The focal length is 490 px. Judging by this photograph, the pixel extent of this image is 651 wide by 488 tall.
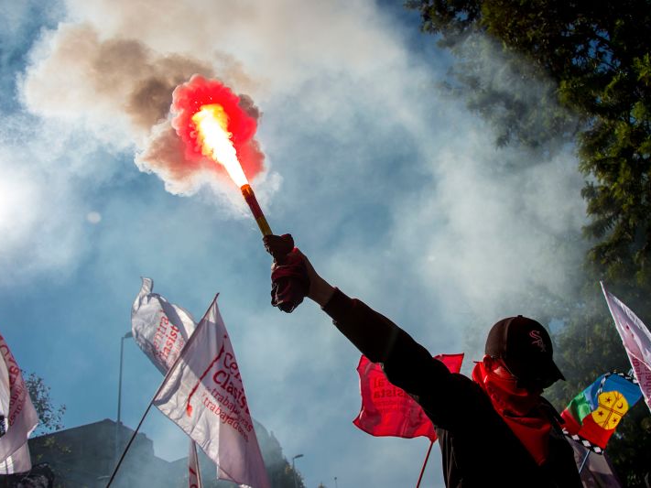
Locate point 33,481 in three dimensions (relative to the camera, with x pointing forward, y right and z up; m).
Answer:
(7.60, -4.49, -3.65)

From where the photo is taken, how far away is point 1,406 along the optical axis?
6.92 metres

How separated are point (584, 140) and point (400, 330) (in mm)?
10390

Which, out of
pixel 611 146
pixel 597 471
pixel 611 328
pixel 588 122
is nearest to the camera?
pixel 597 471

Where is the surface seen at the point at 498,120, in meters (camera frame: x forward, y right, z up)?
(15.57, 5.50, 3.92)

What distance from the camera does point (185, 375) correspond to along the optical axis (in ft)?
19.9

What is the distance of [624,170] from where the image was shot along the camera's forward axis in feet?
28.7

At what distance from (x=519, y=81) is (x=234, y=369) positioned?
11.3 m

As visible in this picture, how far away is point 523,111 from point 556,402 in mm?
9338

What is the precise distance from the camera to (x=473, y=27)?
46.0 ft

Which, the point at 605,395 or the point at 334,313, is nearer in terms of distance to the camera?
the point at 334,313

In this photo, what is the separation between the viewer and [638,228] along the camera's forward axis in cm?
1203

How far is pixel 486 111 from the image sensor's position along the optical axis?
16.0 metres

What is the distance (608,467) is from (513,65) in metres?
9.01

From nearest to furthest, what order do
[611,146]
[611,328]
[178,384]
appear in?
[178,384], [611,146], [611,328]

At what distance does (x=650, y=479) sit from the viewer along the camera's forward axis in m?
6.57

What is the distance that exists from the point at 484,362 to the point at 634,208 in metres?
8.99

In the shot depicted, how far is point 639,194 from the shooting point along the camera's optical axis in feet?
29.8

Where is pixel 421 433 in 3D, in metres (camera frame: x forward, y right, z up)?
(7.49, 1.47, -2.90)

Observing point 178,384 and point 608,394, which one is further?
point 608,394

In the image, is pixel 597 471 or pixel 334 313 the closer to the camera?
pixel 334 313

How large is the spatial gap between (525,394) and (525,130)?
1451 cm

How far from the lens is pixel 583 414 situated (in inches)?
315
